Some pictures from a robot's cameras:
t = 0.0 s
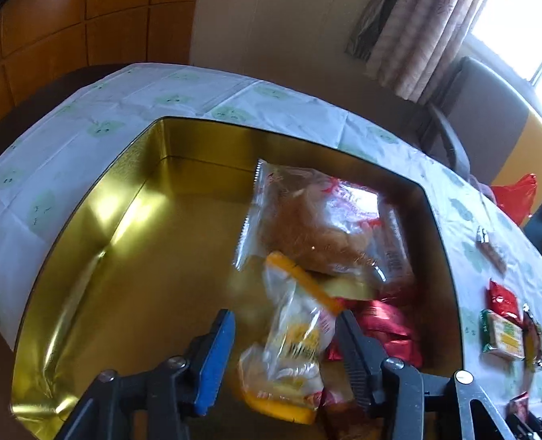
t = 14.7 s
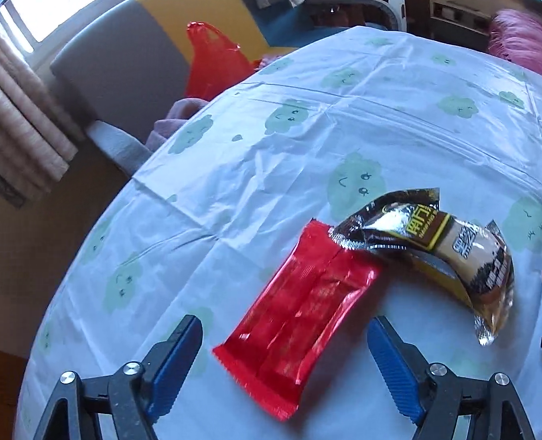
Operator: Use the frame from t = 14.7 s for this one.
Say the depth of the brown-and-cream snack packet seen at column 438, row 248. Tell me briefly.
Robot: Roughly 10.6 cm from the viewpoint.
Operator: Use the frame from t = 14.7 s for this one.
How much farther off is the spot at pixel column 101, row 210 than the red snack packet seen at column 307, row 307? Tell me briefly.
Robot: Just about 89.1 cm.
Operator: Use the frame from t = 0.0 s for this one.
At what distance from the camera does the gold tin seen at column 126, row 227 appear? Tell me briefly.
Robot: 18.9 cm or so.
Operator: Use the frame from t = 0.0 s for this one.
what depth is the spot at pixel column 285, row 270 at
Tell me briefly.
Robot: Roughly 13.3 cm from the viewpoint.
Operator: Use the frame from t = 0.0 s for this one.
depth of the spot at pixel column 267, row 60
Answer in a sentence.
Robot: It's 121.2 cm away.
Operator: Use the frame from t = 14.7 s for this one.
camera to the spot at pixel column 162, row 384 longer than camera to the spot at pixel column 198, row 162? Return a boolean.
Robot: false
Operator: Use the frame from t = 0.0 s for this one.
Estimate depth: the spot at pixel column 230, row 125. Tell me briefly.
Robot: 21.6 cm, roughly.
